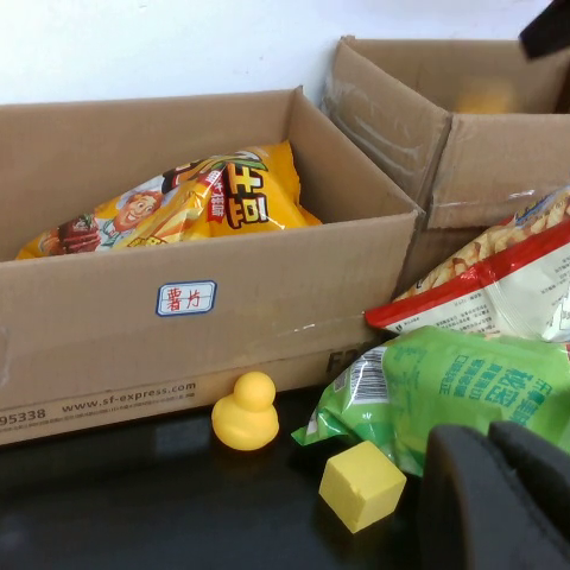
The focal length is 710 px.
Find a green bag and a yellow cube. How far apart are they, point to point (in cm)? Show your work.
Green bag: pixel (432, 377), depth ≈ 44.9 cm
Yellow cube: pixel (361, 486), depth ≈ 45.1 cm
Gap across the image ≈ 8.2 cm
Depth gap = 45.1 − 44.9 = 0.2 cm
Total distance = √(gap across the image² + depth gap²) = √(8.2² + 0.2²) = 8.2 cm
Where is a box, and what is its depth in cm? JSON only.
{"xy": [57, 343], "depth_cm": 44.6}
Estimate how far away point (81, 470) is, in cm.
47.9
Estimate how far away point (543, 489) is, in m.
0.09
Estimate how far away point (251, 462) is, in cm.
49.9
